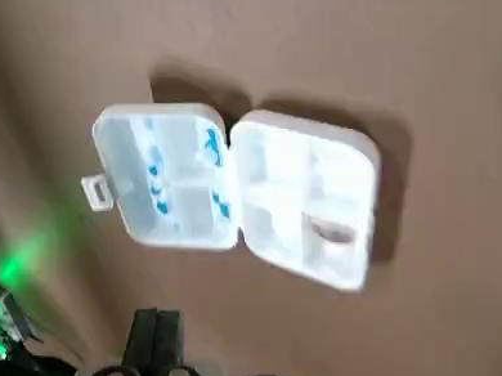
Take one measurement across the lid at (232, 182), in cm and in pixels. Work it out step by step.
Actual span: about 15.8 cm
Opposite edges: (98, 152), (373, 215)
Span in the image = sqrt((373 - 98)^2 + (215 - 152)^2) = 282 px
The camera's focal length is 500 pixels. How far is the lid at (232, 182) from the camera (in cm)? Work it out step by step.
Distance = focal length * actual span / span in the image = 500 * 15.8 / 282 = 28.0 cm
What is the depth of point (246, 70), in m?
0.249
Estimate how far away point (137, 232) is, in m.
0.341
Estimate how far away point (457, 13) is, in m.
0.181
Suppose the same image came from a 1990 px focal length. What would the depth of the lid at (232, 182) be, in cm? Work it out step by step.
Distance = focal length * actual span / span in the image = 1990 * 15.8 / 282 = 111.5 cm
